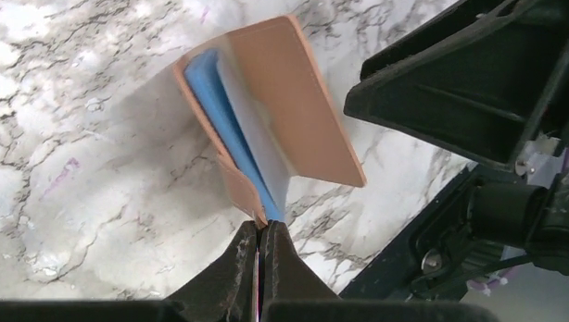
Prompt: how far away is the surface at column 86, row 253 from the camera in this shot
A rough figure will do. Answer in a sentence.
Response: The z-distance from the camera to the surface at column 86, row 253 is 21cm.

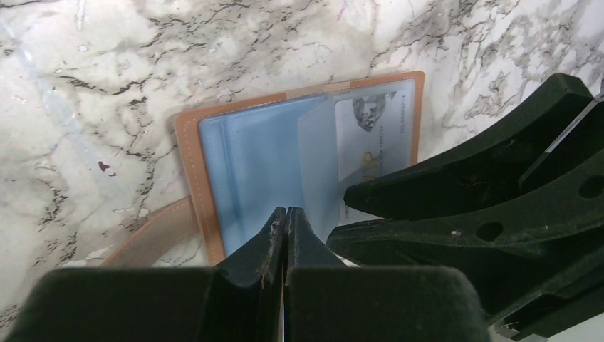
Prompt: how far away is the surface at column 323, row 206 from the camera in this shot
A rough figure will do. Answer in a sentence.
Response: The z-distance from the camera to the surface at column 323, row 206 is 19cm.

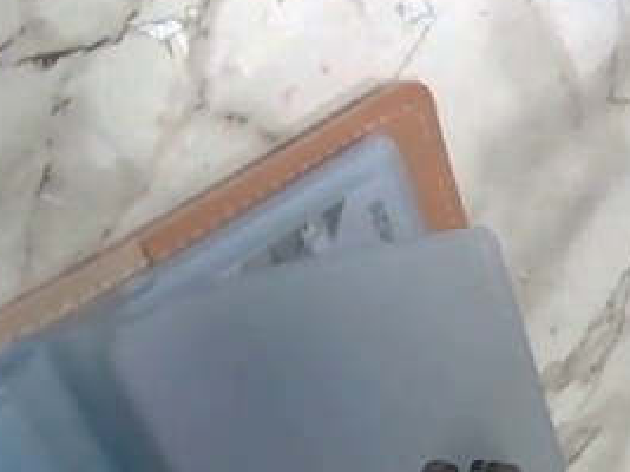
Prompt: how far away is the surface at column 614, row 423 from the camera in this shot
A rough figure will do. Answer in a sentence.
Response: The z-distance from the camera to the surface at column 614, row 423 is 24cm.

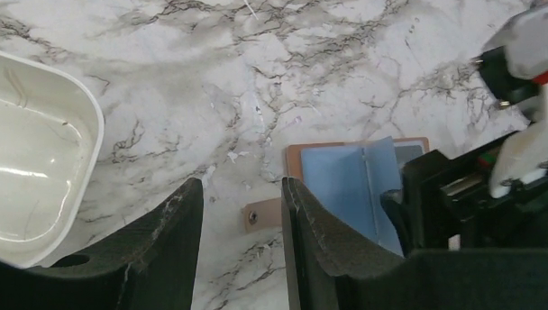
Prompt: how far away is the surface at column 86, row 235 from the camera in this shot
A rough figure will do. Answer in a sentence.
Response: The z-distance from the camera to the surface at column 86, row 235 is 26cm.

